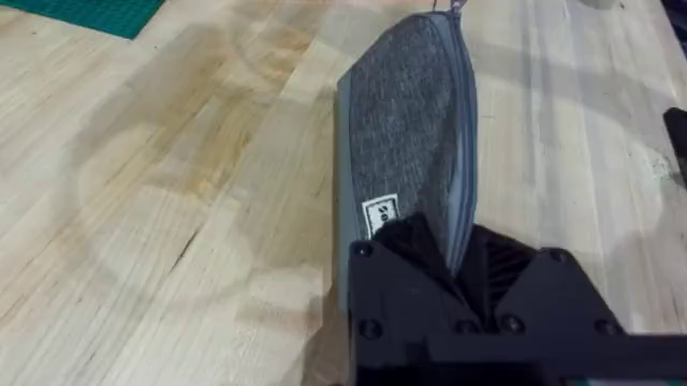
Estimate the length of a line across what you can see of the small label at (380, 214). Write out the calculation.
True size ~ 1.7 cm
Opposite edges: (365, 218), (397, 211)
Size in pixels = sqrt((397 - 365)**2 + (218 - 211)**2) = 33 px
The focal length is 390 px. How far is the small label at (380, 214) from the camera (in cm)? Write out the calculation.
Distance from the camera = focal length * true size / size in pixels = 390 * 1.7 / 33 = 20.1 cm
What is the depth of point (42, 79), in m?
0.28
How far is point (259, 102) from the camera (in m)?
0.31
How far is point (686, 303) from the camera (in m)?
0.29
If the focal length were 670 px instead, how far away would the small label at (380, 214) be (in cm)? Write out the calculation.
Distance from the camera = focal length * true size / size in pixels = 670 * 1.7 / 33 = 34.5 cm
